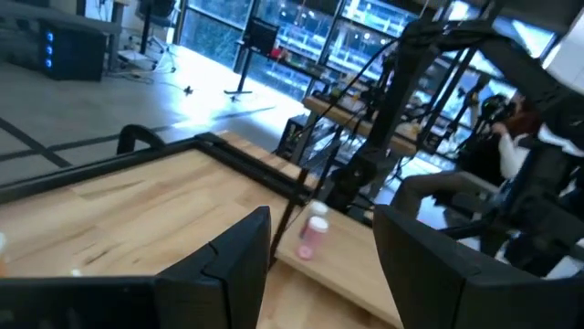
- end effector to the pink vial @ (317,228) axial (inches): 10.1
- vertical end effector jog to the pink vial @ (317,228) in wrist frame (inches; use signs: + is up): -6.3
